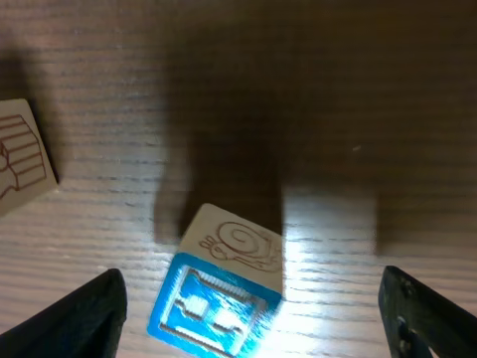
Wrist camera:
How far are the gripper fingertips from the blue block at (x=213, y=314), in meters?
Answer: 0.015 m
